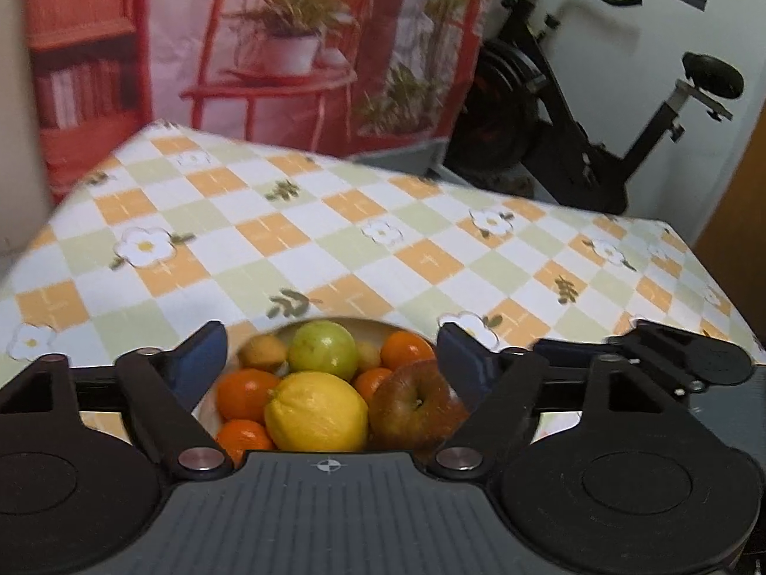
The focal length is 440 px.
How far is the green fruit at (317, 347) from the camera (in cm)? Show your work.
Physical size ≈ 4.3 cm
Opposite edges: (291, 343), (357, 354)
Size in the image = √((357 − 291)² + (354 − 343)²) = 67 px
Depth = focal length × physical size / size in the image = 440 × 4.3 / 67 = 28.2 cm
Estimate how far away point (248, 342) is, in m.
0.272
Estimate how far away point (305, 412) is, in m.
0.209
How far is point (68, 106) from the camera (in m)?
0.642
